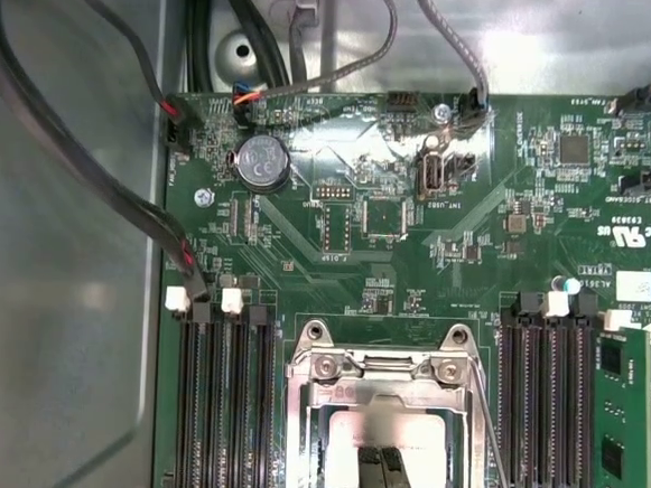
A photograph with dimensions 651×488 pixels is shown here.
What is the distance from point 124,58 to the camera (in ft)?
0.493

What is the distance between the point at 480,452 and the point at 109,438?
13.2 cm

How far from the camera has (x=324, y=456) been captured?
16.5cm

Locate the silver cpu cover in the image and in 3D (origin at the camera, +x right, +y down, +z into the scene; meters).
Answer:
(382, 368), at (0.021, 0.047, 0.166)

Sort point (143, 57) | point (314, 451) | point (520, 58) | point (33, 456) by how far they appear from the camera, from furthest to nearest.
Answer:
point (520, 58) → point (314, 451) → point (143, 57) → point (33, 456)

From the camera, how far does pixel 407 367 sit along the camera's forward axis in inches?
6.50

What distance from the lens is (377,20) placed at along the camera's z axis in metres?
0.198

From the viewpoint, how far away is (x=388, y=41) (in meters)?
0.162

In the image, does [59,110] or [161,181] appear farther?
[161,181]

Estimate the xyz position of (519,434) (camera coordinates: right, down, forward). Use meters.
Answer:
(0.073, 0.072, 0.165)

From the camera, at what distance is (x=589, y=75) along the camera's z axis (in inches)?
7.53

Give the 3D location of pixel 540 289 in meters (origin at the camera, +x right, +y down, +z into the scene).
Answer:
(0.083, 0.018, 0.172)

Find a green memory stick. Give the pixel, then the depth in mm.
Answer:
[624,429], 145 mm

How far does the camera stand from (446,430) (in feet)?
0.534

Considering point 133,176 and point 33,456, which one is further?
point 133,176

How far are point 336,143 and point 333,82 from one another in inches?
1.30

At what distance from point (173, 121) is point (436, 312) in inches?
4.78

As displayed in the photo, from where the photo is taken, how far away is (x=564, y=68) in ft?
0.630

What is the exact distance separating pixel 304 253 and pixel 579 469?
0.130m

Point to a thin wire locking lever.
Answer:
[489,429]
